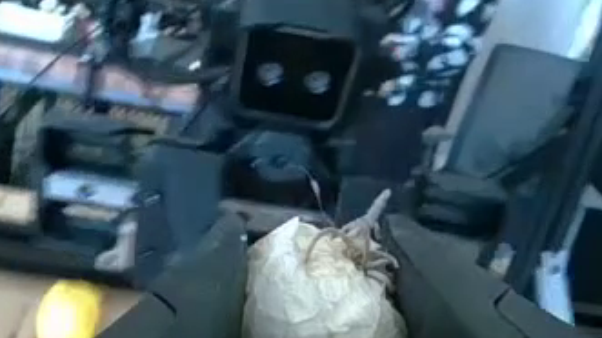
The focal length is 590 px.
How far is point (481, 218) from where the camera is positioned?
0.235 metres

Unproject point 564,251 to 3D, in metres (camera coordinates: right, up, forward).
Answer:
(0.276, -0.086, 0.642)

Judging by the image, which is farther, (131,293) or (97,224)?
(131,293)

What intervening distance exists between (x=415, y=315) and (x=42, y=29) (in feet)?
5.692

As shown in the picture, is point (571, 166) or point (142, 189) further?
point (571, 166)

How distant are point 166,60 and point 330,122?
1539 mm

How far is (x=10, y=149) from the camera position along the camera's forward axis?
184.4cm

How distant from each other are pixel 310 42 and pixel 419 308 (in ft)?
0.494

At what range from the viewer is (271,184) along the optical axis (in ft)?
0.751

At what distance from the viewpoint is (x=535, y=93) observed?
7.443 feet

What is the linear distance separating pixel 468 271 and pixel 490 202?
0.157 m

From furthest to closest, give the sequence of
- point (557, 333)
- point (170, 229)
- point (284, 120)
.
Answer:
1. point (284, 120)
2. point (170, 229)
3. point (557, 333)

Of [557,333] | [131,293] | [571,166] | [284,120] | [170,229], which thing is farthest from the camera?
[571,166]

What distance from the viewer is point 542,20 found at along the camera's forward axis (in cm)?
274.7

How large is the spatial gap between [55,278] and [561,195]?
1.654 ft

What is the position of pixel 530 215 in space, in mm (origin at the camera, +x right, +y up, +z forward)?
(236, -48, 629)

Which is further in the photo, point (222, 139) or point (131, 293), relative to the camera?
point (131, 293)

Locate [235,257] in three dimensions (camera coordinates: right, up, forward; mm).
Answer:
(-10, -13, 87)

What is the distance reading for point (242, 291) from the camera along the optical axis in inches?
3.42

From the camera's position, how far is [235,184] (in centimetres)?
22.6

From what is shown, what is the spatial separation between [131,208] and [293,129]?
69 millimetres

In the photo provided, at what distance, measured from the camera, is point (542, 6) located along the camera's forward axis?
2762 mm

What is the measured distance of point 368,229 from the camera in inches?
3.97
